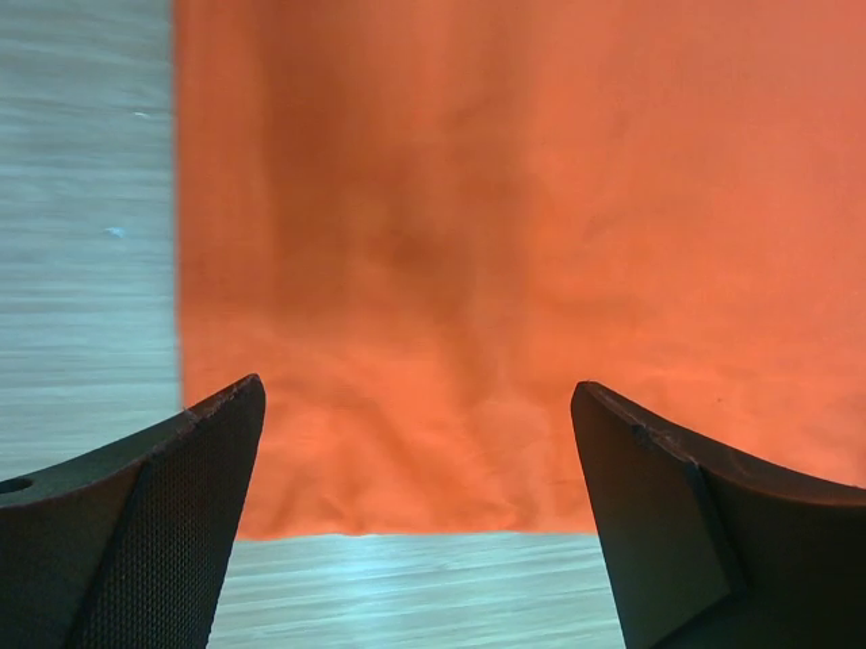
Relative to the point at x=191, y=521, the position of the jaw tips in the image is higher.
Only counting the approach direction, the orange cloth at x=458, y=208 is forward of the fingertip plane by 0.071 meters.
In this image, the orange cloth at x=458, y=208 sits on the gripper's right.
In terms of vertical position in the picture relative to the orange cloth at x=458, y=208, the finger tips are further down.
